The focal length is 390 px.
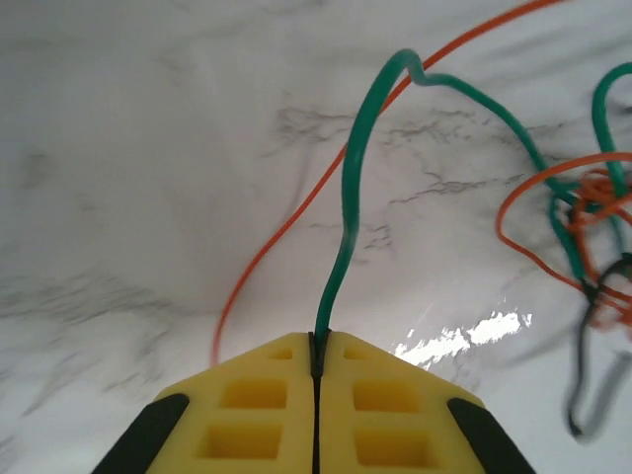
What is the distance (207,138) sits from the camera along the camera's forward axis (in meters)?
0.127

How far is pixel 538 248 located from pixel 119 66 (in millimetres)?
155

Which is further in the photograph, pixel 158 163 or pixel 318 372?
pixel 158 163

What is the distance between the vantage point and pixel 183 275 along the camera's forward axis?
13.1cm

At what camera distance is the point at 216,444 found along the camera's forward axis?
0.199 feet

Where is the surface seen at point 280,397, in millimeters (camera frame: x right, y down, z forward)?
(-6, 29, 69)

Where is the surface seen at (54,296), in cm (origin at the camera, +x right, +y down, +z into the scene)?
(-8.9, 2.1, 13.0)

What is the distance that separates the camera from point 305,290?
134 millimetres

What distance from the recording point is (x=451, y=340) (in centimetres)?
13.9

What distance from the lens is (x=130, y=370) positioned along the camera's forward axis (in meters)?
0.135

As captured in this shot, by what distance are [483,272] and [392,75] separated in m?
0.074

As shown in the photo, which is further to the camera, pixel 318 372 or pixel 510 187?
pixel 510 187

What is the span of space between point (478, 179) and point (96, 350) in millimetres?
145

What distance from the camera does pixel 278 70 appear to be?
0.125 meters

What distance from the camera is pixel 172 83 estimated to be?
124 millimetres

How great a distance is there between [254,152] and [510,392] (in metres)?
0.127

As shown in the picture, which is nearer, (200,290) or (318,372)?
(318,372)
